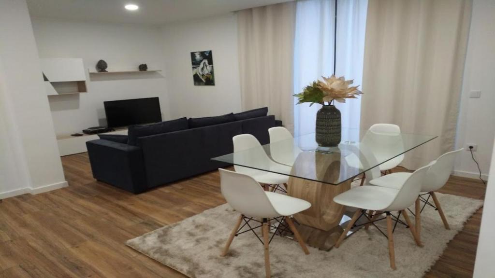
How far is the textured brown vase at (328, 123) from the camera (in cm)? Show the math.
Edge pixels: (328, 105), (328, 147)
True size ≈ 36.1 cm
Apparent size = 147 - 105 = 42 px
Focal length ≈ 310 px
Distance from the camera = focal length × true size / apparent size = 310 × 36.1 / 42 = 266.5 cm
